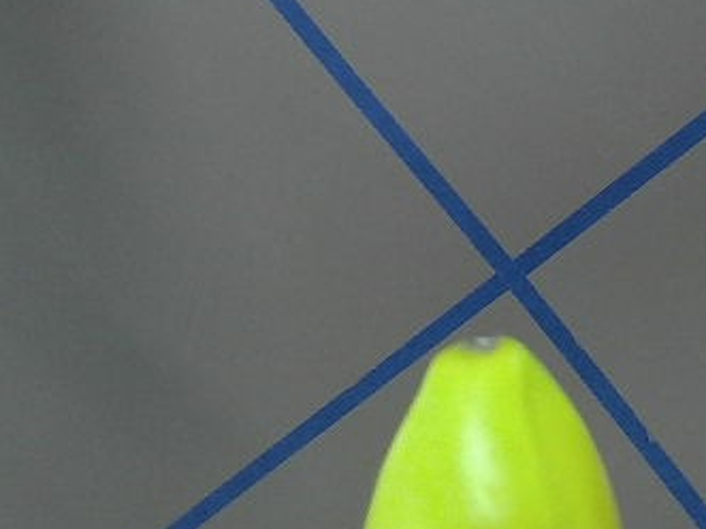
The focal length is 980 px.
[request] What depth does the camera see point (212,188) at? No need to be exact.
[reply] 49 cm
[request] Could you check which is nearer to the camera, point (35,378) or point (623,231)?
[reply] Point (623,231)
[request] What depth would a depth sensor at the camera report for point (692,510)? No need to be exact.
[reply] 47 cm
